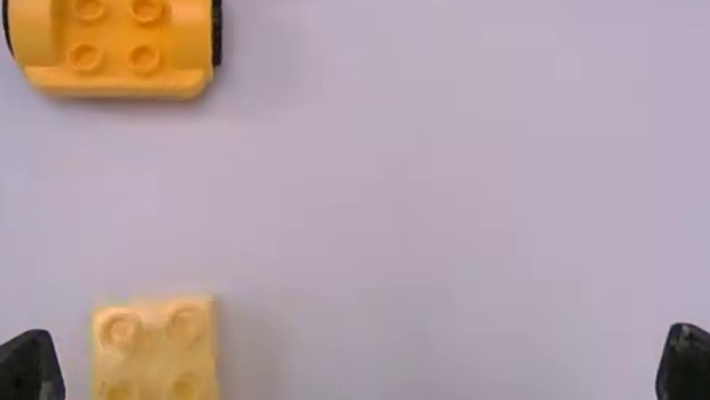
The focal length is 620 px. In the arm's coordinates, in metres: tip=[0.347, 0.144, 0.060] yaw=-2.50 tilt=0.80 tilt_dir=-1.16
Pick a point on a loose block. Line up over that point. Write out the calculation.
Loose block: pixel (157, 394)
Where the gripper would land: (289, 351)
Offset right in the picture ~ -0.037 m
Offset up in the picture ~ -0.010 m
Picture right, in the arm's axes = (cos(yaw), sin(yaw)) = (cos(-2.50), sin(-2.50)) = (-0.801, -0.598)
Picture up, in the arm's axes = (-sin(yaw), cos(yaw)) = (0.598, -0.801)
Move = offset right * picture right + offset up * picture up = -0.037 * (-0.801, -0.598) + (-0.010) * (0.598, -0.801) = (0.024, 0.030) m
New position = tip + move = (0.347, 0.144) + (0.024, 0.030) = (0.371, 0.174) m
Length of the move = sqrt(0.024**2 + 0.030**2) = 0.038 m
Lined up before the move (within 0.02 m)? 0.038 >= 0.02, so no
